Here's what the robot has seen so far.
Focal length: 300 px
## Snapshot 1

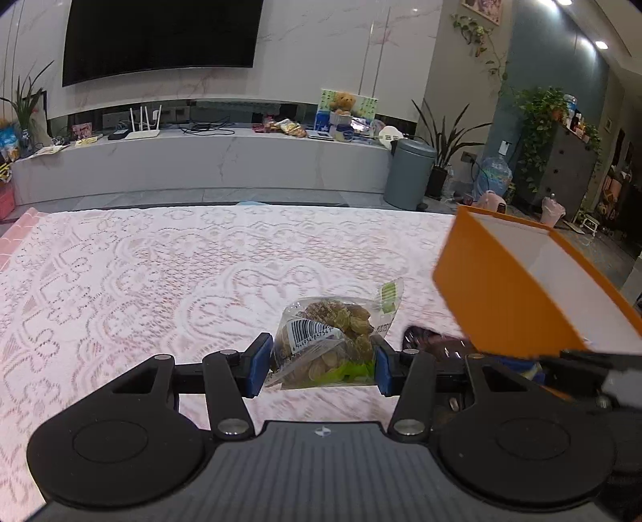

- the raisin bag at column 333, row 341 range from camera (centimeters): 12.8
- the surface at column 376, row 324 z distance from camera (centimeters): 13.7
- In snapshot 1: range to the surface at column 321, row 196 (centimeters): 174.2
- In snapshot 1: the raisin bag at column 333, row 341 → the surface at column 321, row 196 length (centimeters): 167.9
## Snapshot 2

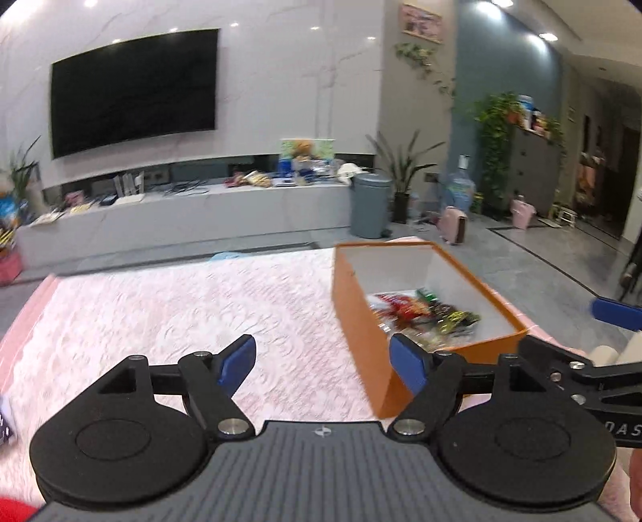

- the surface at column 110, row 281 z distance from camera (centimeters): 59.2
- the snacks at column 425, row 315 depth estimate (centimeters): 48.8
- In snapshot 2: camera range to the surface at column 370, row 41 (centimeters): 176.6
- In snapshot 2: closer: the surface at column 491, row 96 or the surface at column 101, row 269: surface at column 101, row 269
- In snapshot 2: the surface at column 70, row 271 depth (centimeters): 141.8
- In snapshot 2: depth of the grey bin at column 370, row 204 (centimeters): 188.9
